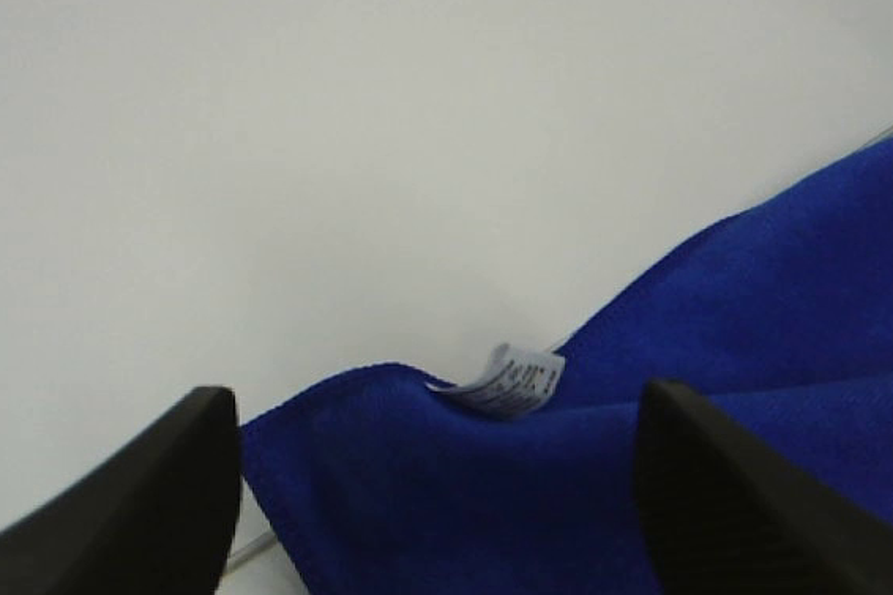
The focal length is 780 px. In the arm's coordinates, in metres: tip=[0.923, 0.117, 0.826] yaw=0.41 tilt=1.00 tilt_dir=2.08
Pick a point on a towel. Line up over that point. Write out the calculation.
Towel: pixel (439, 523)
Where the gripper would land: (480, 578)
Gap right in the image ≈ -0.010 m
Gap up in the image ≈ 0.013 m
Image right, in the arm's axes = (cos(yaw), sin(yaw)) = (cos(0.41), sin(0.41)) = (0.917, 0.399)
Image up, in the arm's axes = (-sin(yaw), cos(yaw)) = (-0.399, 0.917)
Move = gap right × image right + gap up × image up = -0.010 × (0.917, 0.399) + 0.013 × (-0.399, 0.917) = (-0.014, 0.008) m
Goal = tip + move = (0.923, 0.117) + (-0.014, 0.008) = (0.909, 0.125) m
Distance to move = √((-0.014)² + 0.008²) = 0.016 m
Lined up before moving (within 0.02 m)? 0.016 < 0.02, so yes
